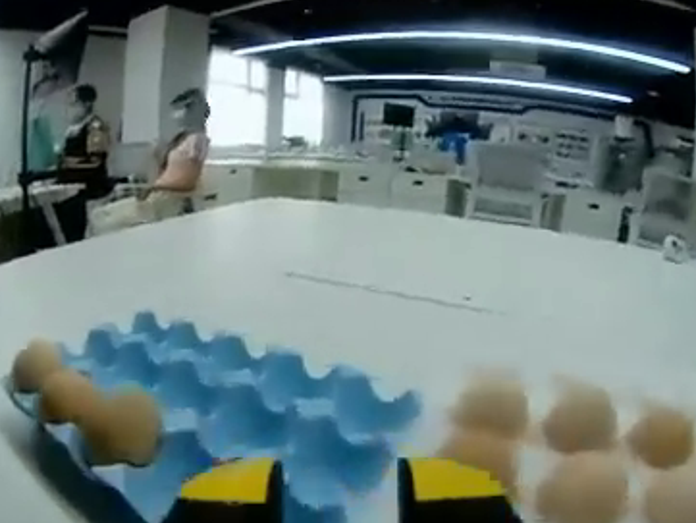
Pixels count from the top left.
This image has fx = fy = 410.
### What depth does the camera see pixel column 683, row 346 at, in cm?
approx. 32.0 centimeters

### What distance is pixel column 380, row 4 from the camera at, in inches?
approx. 154.7 inches

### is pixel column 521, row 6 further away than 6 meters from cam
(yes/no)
no

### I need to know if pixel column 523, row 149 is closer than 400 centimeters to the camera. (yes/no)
yes

